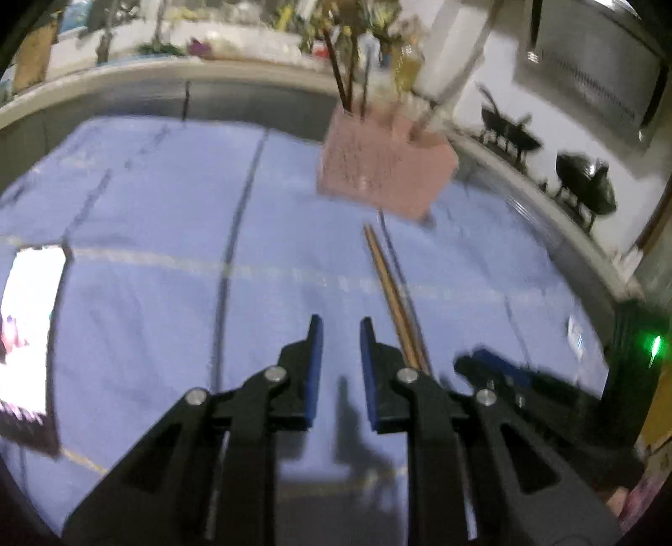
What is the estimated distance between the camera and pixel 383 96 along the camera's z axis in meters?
0.769

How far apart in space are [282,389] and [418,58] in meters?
1.297

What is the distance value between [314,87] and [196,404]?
2.525 feet

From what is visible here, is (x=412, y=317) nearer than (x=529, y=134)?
Yes

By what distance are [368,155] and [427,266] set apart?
14.5 cm

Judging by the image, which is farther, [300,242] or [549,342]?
[549,342]

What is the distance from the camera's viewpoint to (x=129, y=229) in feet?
0.551

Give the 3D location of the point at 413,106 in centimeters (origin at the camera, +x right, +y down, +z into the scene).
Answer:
(28.4, -61.6, 83.5)

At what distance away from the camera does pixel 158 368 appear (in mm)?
119

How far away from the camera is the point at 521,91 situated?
0.824 m

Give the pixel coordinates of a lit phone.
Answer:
(30, 328)

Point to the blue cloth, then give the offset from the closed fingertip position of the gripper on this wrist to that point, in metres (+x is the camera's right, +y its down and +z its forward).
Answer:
[168, 210], offset (-0.159, -0.087, 0.069)

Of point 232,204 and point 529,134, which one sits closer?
point 232,204

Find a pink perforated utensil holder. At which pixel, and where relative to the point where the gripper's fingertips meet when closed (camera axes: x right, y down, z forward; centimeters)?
(378, 172), offset (4.6, -14.7, 16.6)

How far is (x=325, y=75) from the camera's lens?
0.656 m

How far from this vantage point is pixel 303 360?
0.088 meters

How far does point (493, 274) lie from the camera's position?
1.117 feet

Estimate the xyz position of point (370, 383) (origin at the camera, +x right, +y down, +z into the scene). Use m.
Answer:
(0.010, 0.040, 0.083)

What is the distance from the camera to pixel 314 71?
2.095ft

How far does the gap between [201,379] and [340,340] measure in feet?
0.332
